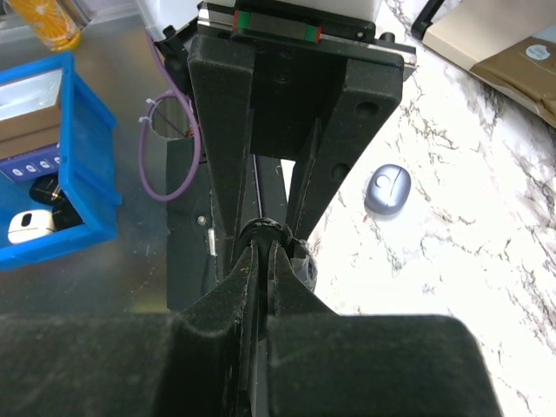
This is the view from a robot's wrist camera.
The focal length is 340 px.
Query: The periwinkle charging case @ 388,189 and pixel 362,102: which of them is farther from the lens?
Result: The periwinkle charging case @ 388,189.
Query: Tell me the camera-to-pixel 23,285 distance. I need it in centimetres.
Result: 44 cm.
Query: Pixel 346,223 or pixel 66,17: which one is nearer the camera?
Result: Pixel 346,223.
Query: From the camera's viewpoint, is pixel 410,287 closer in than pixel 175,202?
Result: Yes.
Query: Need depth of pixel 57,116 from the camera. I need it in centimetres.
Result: 41 cm.
